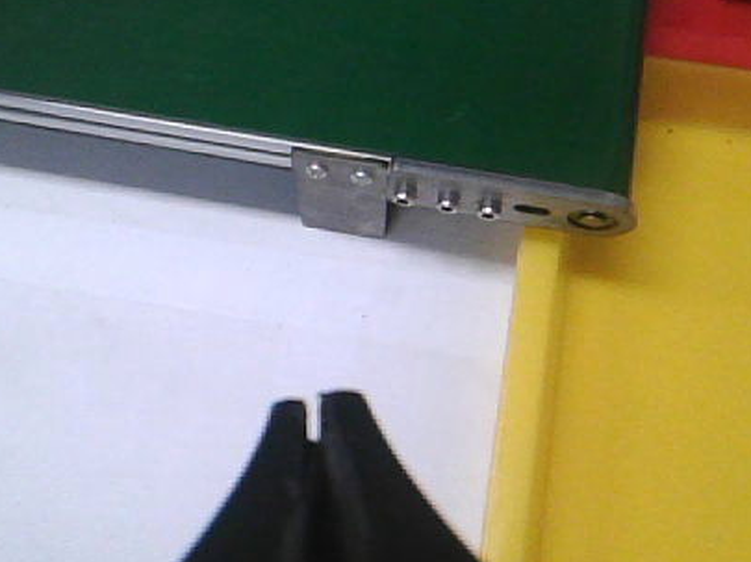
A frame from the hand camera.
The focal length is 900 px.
Prompt: Along the gripper's pointing direction, how far is the fingertip plane from the yellow tray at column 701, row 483?
Response: 0.164m

Prompt: Is the yellow tray left or right of the gripper, and by how much?
Response: 0.132m right

Prompt: How much higher or lower than the tool line is the yellow tray, as seen by the wrist camera?
Response: 0.125m down

